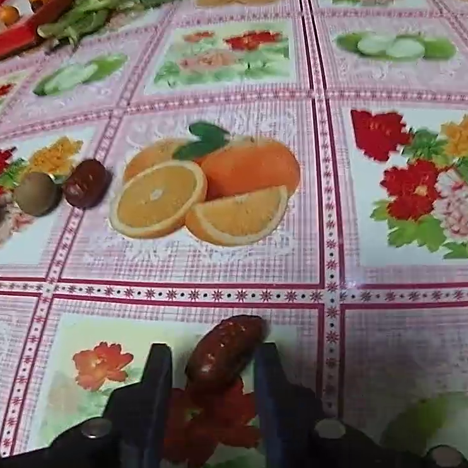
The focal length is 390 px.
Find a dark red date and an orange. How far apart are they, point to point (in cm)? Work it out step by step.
Dark red date: pixel (86, 185), depth ≈ 18.1 cm
Orange: pixel (152, 205), depth ≈ 18.0 cm
Gap in the image plane ≈ 3.5 cm
Depth gap = 18.1 − 18.0 = 0.1 cm
Distance = √(gap in the image plane² + depth gap²) = √(3.5² + 0.1²) = 3.5 cm
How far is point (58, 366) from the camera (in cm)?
14.5
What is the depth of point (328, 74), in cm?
20.8
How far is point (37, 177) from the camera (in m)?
0.18
